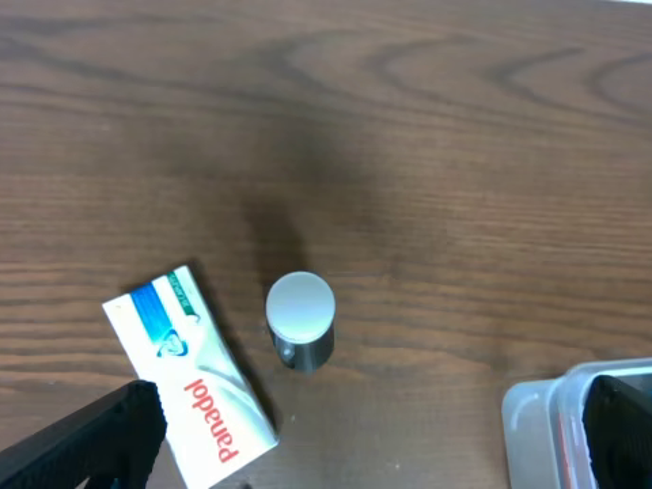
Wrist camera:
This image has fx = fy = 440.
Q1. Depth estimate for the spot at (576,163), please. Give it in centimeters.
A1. 35.1 cm.

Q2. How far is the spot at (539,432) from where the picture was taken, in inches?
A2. 11.0 in.

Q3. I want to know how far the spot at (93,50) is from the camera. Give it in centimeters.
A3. 34.9 cm.

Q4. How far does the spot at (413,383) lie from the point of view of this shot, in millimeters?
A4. 289 mm.

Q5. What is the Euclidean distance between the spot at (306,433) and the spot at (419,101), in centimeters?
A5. 26.5 cm.

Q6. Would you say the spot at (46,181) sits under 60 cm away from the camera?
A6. Yep.

